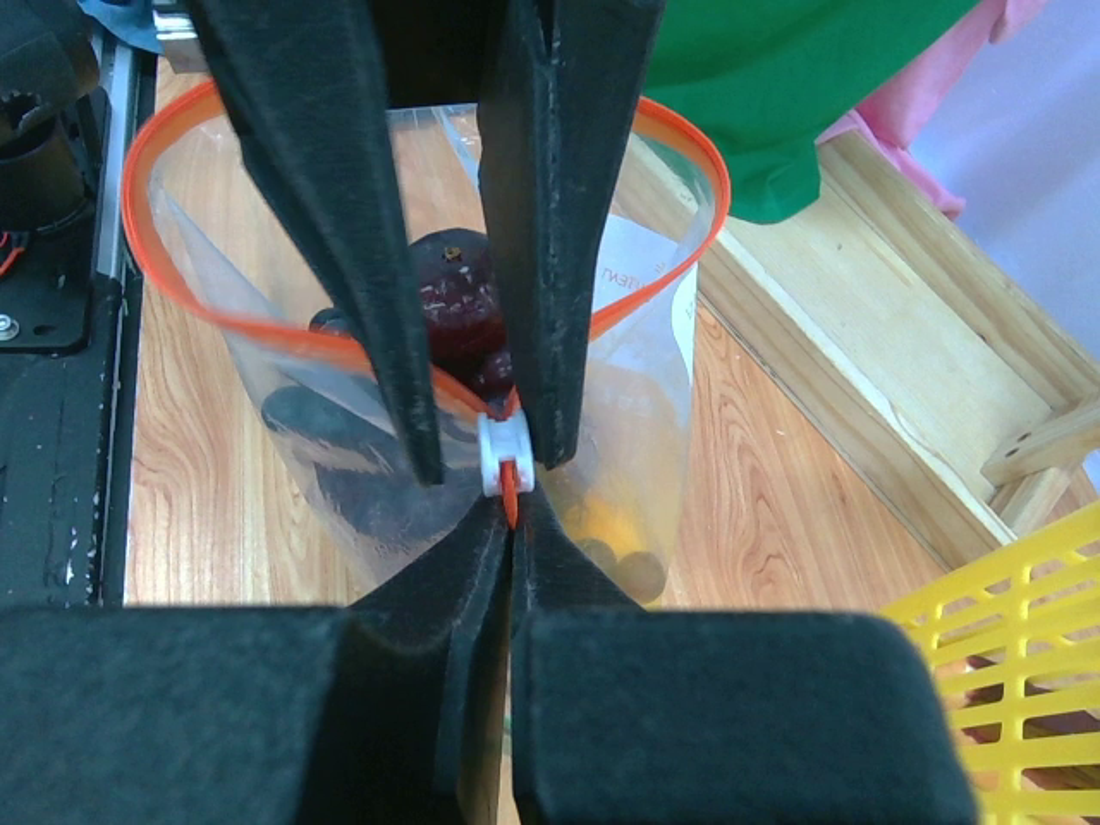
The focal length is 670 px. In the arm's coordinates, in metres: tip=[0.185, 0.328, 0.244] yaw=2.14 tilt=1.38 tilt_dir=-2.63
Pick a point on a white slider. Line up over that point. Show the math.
White slider: at (504, 458)
Spot straight below the gripper: (515, 495)
Offset right in the image ~ -0.008 m
Offset up in the image ~ -0.001 m
Image right, in the arm's axes = (cos(yaw), sin(yaw)) = (cos(2.14), sin(2.14)) = (-0.539, 0.842)
Image up, in the arm's axes = (-sin(yaw), cos(yaw)) = (-0.842, -0.539)
Move = offset right * image right + offset up * image up = -0.008 * (-0.539, 0.842) + (-0.001) * (-0.842, -0.539) = (0.005, -0.006) m
Goal = tip + move = (0.185, 0.328) + (0.005, -0.006) = (0.190, 0.322) m
Distance to move = sqrt(0.005**2 + (-0.006)**2) = 0.008 m
Lined up before moving (within 0.02 m)? 0.008 < 0.02, so yes
